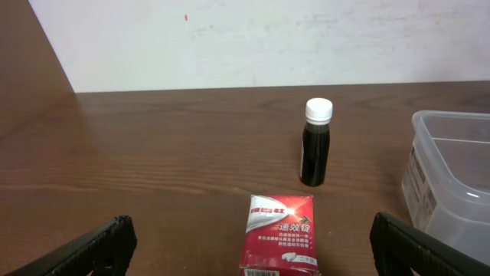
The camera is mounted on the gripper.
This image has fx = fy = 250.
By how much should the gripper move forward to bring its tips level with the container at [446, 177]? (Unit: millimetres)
Close to 91mm.

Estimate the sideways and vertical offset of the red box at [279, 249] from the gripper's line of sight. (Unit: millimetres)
30mm right and 114mm down, then it's aligned.

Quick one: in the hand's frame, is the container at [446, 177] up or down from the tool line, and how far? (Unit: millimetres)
Move 41mm down.

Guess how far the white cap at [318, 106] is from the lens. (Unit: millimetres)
Depth: 281mm.

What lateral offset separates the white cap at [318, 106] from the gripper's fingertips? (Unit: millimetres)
Something like 81mm right.

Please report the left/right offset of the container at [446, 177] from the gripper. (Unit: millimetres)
It's 159mm right.

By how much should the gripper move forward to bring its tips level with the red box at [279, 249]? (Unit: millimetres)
Around 84mm to go.

